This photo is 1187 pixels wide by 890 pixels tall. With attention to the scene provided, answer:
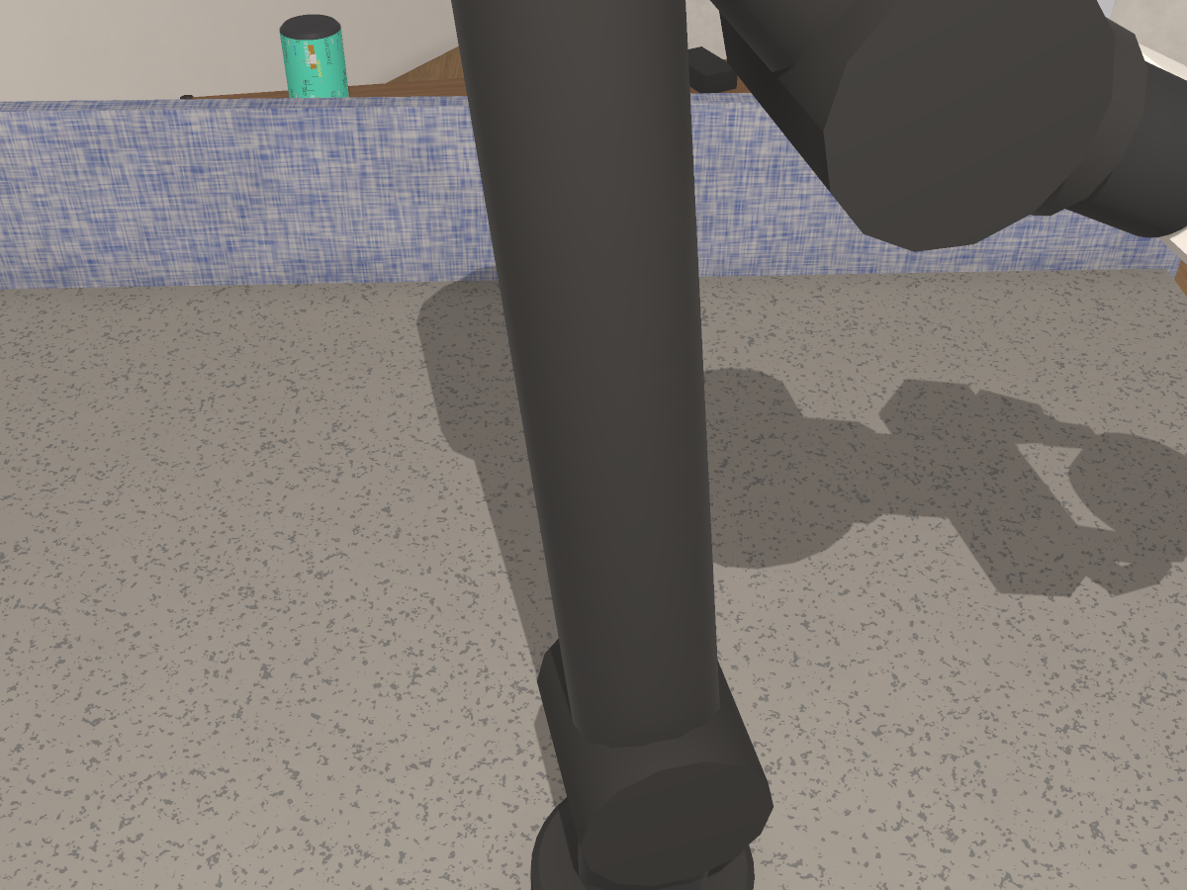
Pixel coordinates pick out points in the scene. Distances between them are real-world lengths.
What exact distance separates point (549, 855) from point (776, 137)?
0.657 meters

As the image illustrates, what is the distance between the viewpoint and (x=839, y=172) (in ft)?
1.185

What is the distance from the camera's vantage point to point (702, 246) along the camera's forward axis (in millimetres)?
1145

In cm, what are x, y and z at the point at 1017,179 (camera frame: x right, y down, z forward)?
(12.5, -7.8, 37.7)

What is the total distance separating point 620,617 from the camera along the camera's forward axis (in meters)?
0.491

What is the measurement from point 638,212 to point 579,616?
0.602 feet

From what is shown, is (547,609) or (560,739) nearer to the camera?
(560,739)

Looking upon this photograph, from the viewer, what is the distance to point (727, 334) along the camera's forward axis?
109.2 centimetres

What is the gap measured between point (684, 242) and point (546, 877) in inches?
14.88

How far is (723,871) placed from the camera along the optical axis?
652 mm

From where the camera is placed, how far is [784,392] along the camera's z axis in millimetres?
1029

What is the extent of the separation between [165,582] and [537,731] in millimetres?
280

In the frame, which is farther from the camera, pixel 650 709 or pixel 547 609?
pixel 547 609

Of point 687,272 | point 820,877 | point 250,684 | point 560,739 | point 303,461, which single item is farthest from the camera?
point 303,461

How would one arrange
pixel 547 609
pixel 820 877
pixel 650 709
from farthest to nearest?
pixel 547 609, pixel 820 877, pixel 650 709

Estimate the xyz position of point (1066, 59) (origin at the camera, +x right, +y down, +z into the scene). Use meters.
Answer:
(0.131, -0.107, 0.356)

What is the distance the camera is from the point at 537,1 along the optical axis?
0.336 meters

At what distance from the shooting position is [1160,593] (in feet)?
2.811

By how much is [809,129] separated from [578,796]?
31.6 centimetres

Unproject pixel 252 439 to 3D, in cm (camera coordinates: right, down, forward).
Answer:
(-25.9, -0.4, 97.5)

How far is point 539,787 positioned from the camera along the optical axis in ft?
2.402

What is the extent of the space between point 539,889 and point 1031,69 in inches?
18.16

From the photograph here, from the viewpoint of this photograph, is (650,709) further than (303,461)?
No
